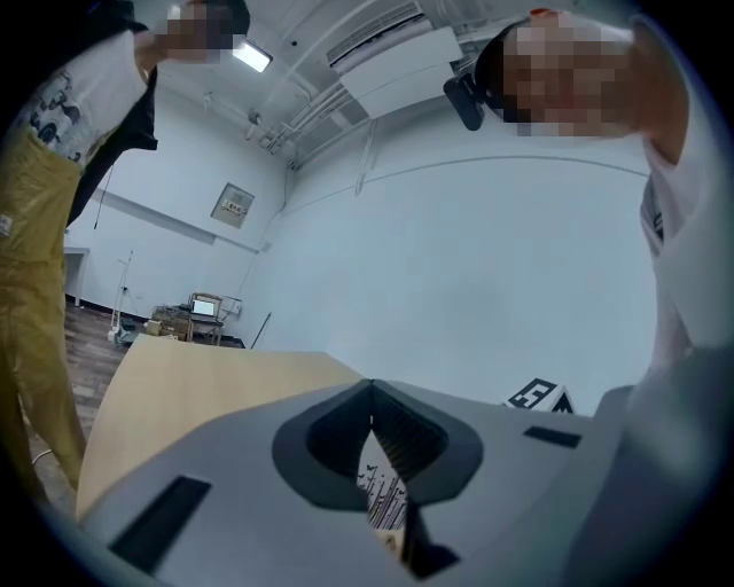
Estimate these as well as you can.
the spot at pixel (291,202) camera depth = 225 centimeters.
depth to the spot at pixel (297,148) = 203 centimeters.
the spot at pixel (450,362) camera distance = 69 centimeters.
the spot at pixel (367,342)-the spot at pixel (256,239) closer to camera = The spot at pixel (367,342).
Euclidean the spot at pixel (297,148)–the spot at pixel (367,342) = 286 centimeters.
